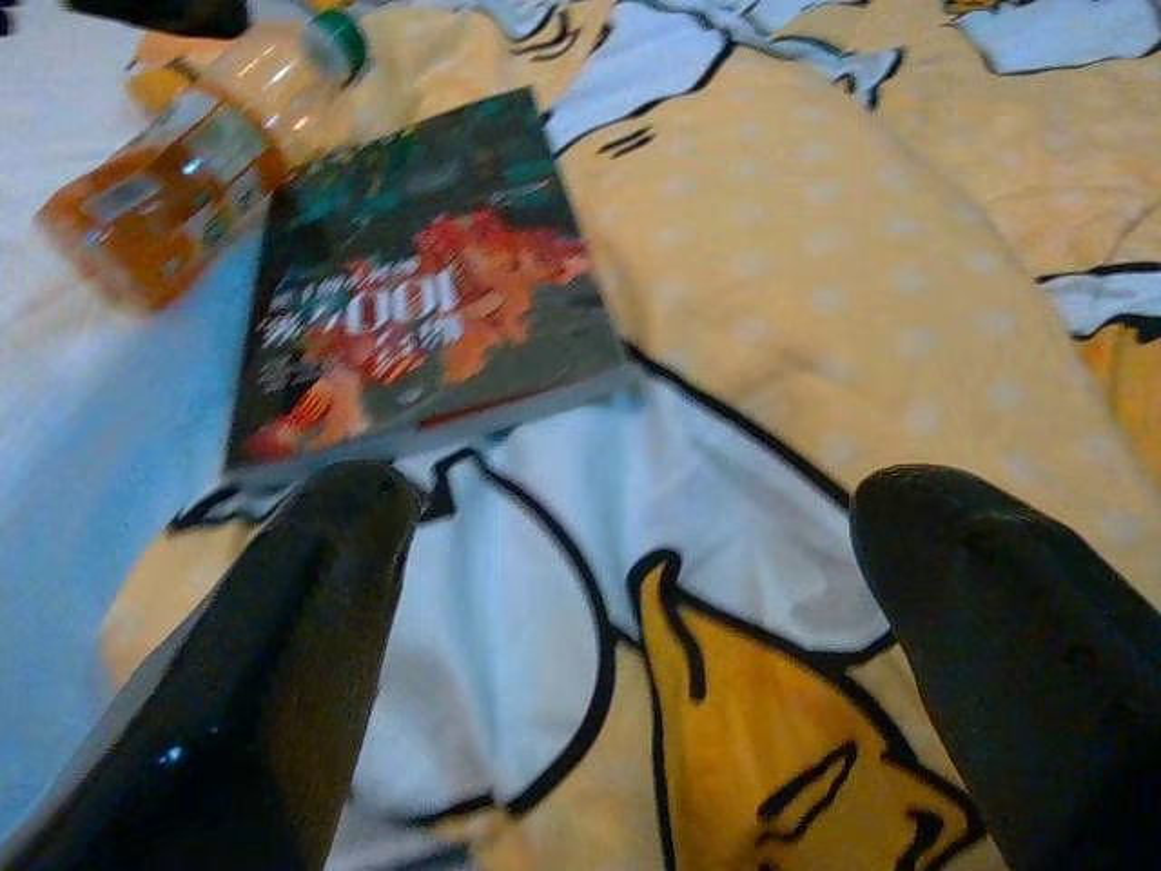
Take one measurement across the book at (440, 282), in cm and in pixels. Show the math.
Actual span ≈ 13.4 cm
Opposite edges: (247, 348), (579, 235)
Span in the image = √((579 − 247)² + (348 − 235)²) = 351 px
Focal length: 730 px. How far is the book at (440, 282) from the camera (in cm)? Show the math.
Distance from the camera = focal length × actual span / span in the image = 730 × 13.4 / 351 = 27.9 cm
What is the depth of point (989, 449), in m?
0.22
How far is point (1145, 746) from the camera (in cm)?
5.8
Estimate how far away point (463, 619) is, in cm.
21.2
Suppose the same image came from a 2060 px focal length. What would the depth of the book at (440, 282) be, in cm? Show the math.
Distance from the camera = focal length × actual span / span in the image = 2060 × 13.4 / 351 = 78.6 cm
